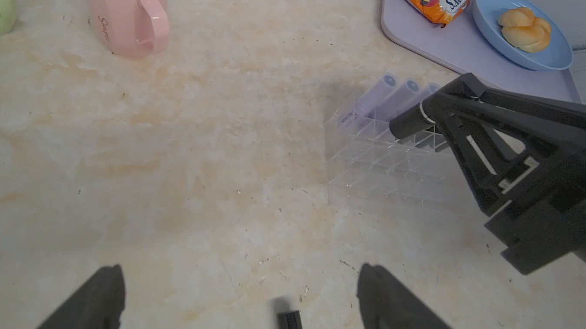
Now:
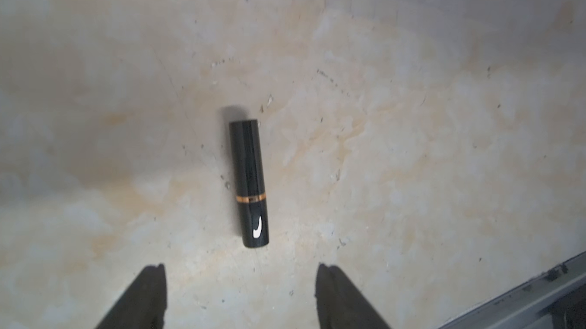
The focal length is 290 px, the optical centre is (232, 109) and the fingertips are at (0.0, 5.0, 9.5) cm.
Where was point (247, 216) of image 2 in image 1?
out of view
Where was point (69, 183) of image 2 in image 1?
out of view
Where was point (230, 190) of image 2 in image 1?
out of view
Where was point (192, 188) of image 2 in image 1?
out of view
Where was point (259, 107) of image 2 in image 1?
[298, 297]
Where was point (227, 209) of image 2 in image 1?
out of view
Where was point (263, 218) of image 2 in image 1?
out of view
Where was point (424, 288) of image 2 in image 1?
out of view
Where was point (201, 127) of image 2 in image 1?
[254, 318]
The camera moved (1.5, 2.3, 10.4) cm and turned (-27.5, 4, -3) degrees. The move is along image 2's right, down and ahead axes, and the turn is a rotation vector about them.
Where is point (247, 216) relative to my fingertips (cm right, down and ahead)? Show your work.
Same point in image 1: out of view, so can't triangulate
Depth by eye ≈ 18.4 cm
Right of the camera ≈ 1.0 cm
Down from the camera ≈ 6.4 cm
Offset = (right, down, depth) − fingertips = (1.0, 6.4, 18.4) − (0.0, 5.0, 9.5) = (1.0, 1.4, 8.9) cm
Would closing now pinch that exact spot? no
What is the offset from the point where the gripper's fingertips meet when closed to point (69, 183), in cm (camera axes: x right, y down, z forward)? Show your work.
Same point in image 1: out of view, so can't triangulate
Depth by eye ≈ 16.9 cm
Right of the camera ≈ -9.5 cm
Down from the camera ≈ 4.1 cm
Offset = (right, down, depth) − fingertips = (-9.5, 4.1, 16.9) − (0.0, 5.0, 9.5) = (-9.5, -0.9, 7.4) cm
Would closing now pinch that exact spot? no
